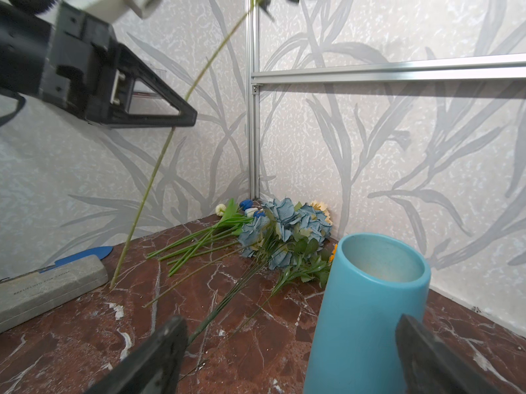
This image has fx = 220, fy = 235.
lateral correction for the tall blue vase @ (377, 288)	Right.
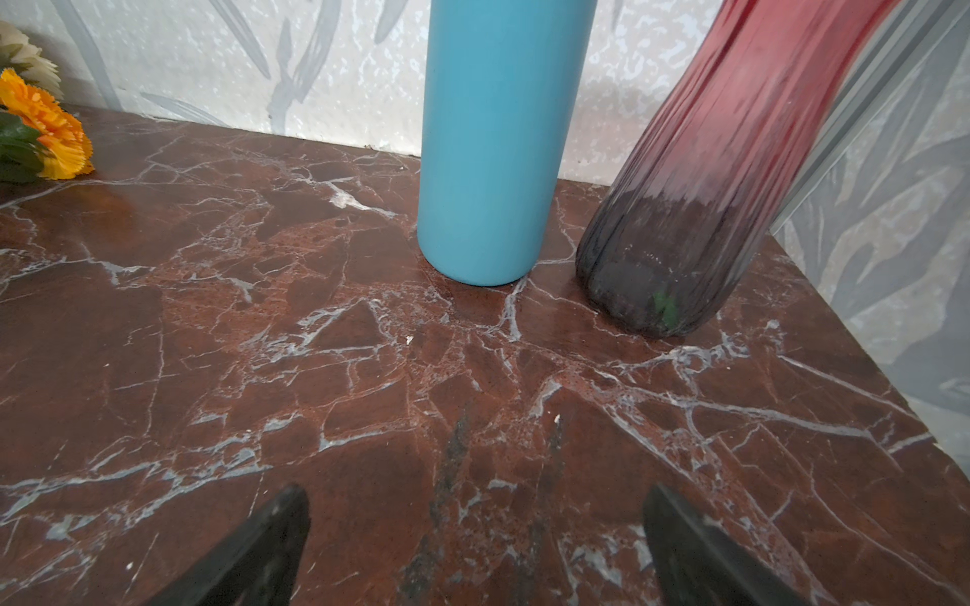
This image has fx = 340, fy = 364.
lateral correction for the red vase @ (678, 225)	Right.
